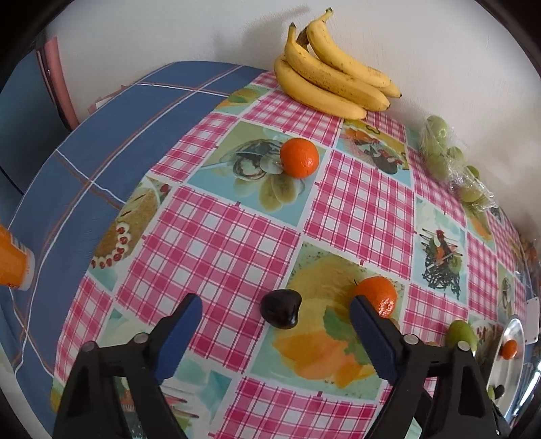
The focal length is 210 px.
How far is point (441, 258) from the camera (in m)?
0.192
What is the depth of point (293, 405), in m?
0.119
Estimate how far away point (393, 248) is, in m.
0.186
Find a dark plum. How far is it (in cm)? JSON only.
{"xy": [281, 308], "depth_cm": 13.1}
